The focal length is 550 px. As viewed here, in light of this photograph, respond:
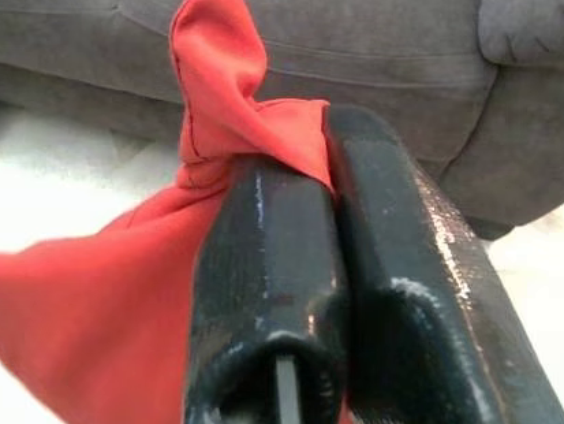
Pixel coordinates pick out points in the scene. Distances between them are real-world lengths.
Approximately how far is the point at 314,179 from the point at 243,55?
2.3 cm

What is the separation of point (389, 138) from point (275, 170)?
17mm

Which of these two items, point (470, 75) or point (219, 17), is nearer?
point (219, 17)

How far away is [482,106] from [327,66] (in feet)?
0.661

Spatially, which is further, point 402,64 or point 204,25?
point 402,64

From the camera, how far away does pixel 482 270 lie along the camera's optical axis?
0.068 m

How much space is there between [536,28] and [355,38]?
0.201m

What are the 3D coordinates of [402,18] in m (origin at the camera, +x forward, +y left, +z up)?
(0.679, -0.149, 0.240)

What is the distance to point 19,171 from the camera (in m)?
1.023

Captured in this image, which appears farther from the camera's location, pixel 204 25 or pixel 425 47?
pixel 425 47

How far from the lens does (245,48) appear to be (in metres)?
0.079

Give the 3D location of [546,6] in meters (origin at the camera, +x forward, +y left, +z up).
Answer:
(0.590, -0.281, 0.219)

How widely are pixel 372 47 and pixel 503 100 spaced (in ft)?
0.577

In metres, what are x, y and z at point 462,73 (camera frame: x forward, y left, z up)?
(0.675, -0.218, 0.169)

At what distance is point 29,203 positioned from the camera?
3.236 feet

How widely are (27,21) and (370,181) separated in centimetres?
84.8

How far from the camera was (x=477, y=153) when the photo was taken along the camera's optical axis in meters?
0.800

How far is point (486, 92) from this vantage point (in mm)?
687

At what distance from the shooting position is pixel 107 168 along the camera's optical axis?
1043mm

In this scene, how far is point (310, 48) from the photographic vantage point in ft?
2.296

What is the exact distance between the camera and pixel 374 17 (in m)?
0.682
